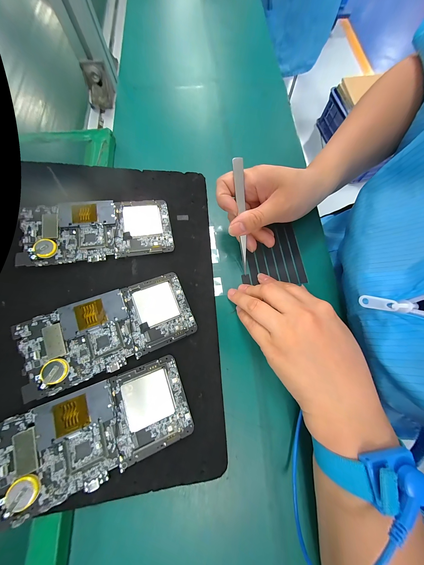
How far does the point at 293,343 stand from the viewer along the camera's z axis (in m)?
0.15

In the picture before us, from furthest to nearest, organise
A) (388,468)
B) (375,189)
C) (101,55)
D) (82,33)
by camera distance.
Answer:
(101,55) > (82,33) > (375,189) > (388,468)

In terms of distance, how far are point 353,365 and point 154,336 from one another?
175 mm

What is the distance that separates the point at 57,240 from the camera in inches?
7.77

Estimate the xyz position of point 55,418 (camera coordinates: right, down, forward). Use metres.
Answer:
(-0.132, 0.114, 0.154)

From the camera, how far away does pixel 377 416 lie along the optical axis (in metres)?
0.13

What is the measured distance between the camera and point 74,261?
196 millimetres

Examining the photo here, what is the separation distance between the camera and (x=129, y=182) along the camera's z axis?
24.2cm

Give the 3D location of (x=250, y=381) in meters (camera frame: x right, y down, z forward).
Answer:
(0.042, 0.109, 0.201)

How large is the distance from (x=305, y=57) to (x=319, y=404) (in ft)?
4.21

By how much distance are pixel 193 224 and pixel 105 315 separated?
147 mm

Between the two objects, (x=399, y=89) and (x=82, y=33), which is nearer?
(x=399, y=89)

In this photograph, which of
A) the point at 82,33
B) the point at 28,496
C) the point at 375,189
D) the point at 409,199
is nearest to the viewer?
the point at 28,496

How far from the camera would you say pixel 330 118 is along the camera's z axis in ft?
3.73

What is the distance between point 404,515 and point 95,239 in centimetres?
31.6

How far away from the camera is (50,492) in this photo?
5.56 inches

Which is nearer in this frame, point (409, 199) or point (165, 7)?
point (409, 199)

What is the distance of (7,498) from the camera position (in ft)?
0.44

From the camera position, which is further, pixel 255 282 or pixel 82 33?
pixel 82 33

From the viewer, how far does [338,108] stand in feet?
3.58

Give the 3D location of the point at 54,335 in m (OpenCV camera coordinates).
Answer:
(-0.147, 0.049, 0.171)

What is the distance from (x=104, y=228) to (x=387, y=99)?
37.0 cm

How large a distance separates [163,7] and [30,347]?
732 mm
